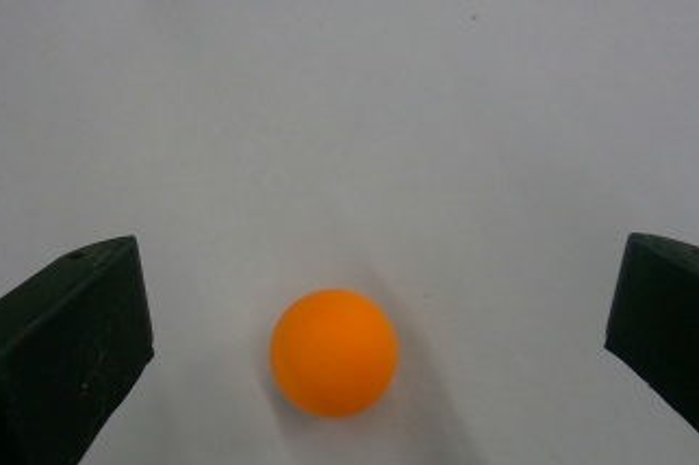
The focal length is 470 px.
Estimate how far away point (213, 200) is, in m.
0.196
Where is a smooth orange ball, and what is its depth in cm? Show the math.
Position in the image: (333, 340)
Endpoints: (270, 353), (396, 353)
Span in the image = 396 − 270 = 126 px
Actual span ≈ 3.9 cm
Depth = focal length × actual span / span in the image = 470 × 3.9 / 126 = 14.5 cm
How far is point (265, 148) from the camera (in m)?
0.206
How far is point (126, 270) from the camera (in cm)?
8.2
